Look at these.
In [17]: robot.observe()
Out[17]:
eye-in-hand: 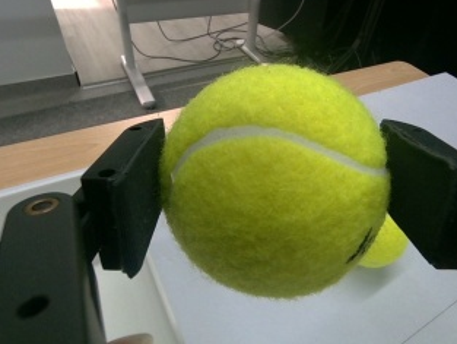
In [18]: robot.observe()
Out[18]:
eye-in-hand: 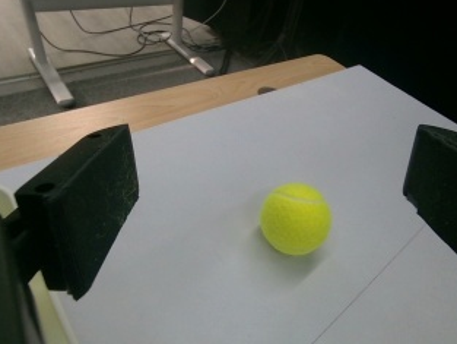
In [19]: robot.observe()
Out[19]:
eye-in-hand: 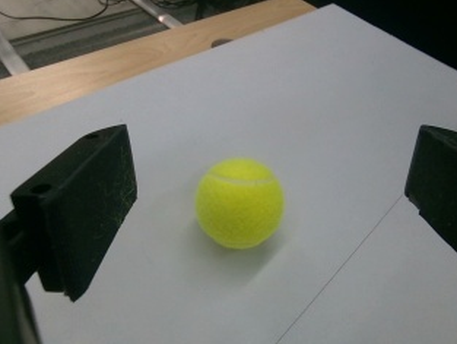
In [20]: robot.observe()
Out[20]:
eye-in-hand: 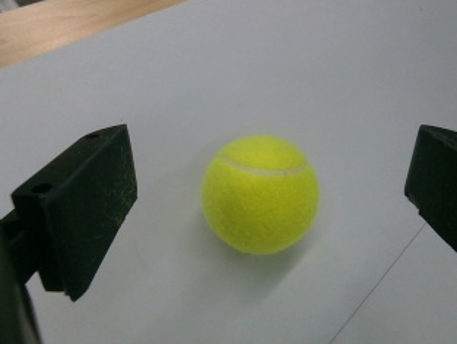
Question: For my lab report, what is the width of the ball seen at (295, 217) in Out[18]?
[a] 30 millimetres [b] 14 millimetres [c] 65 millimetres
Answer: c

